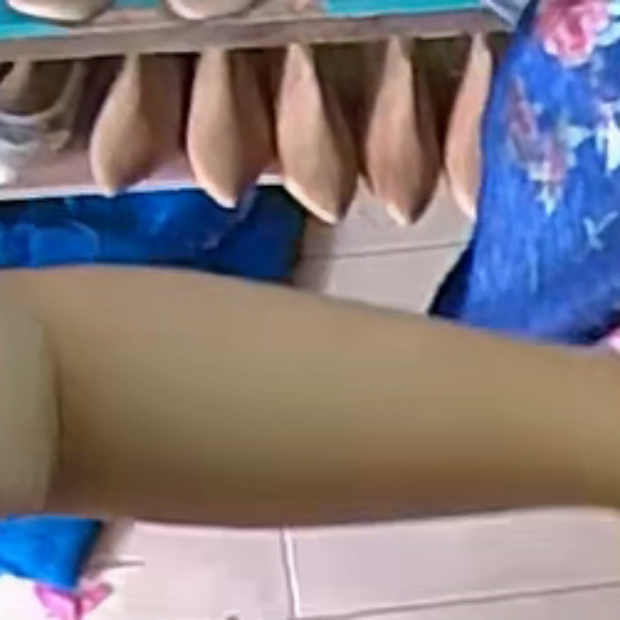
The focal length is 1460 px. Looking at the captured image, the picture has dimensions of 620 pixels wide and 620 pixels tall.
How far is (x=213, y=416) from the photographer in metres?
0.421

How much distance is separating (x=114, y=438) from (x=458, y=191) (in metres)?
1.019

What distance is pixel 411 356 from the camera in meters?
0.408

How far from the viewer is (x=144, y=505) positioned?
1.429 feet

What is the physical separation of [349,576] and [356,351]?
106.0cm

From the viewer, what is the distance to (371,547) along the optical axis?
143.5 cm

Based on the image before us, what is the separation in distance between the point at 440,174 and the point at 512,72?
615mm

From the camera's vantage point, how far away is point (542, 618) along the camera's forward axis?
1.433 metres

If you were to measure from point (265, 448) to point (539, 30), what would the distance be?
44.1 centimetres

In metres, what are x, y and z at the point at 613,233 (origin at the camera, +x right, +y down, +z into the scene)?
(0.156, -0.040, 0.758)

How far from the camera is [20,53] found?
1.030 m

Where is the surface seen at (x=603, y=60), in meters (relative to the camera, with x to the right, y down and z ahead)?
(0.151, -0.128, 0.752)

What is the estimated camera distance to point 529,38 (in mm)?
799

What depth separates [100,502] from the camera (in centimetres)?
43.8

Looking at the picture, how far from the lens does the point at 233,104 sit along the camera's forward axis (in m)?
1.408

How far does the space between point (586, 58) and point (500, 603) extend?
79.3 cm

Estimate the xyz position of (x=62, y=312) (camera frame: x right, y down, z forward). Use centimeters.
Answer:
(-7.3, 0.1, 42.8)
